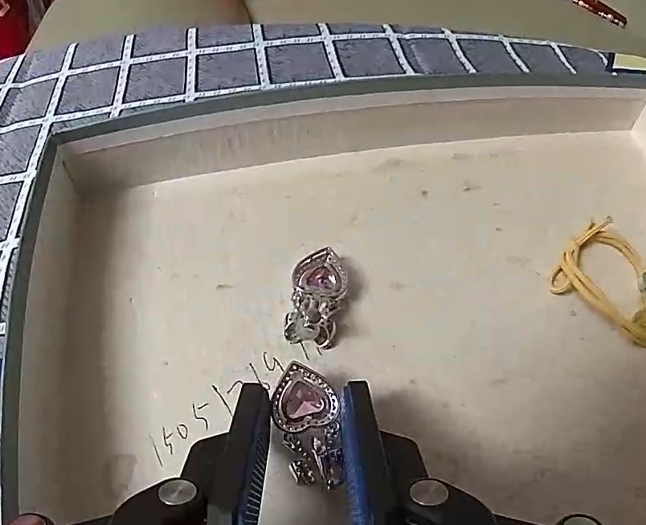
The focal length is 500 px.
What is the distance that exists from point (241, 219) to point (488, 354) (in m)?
0.098

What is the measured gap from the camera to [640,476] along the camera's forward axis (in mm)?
122

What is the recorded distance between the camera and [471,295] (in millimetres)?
162

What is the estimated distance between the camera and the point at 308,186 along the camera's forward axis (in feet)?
0.623

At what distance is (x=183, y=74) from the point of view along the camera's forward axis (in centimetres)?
25.0

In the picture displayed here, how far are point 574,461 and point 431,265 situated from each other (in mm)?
81

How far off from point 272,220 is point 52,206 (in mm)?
80

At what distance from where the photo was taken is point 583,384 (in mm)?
142

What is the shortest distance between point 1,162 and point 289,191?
150 millimetres

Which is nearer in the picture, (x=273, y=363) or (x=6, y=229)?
(x=273, y=363)

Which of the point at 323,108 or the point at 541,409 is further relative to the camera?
the point at 323,108

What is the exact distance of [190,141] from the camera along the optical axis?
0.180 m

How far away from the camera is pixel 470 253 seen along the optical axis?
0.172 meters

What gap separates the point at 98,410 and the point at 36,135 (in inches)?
6.35

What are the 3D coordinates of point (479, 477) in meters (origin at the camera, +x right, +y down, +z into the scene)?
(0.044, 0.060, 0.124)

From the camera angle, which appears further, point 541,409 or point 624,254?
point 624,254

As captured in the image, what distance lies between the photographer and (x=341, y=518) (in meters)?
0.118

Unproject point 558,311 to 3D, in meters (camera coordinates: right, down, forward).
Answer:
(0.082, 0.017, 0.159)

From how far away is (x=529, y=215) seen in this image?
18.6 cm

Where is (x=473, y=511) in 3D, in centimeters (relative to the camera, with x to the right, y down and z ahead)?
(2.4, 4.0, 6.9)

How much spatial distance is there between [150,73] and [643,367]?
272mm

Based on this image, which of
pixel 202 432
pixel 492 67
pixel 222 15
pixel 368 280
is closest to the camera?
pixel 202 432

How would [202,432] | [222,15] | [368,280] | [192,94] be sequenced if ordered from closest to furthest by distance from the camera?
[202,432] < [368,280] < [192,94] < [222,15]
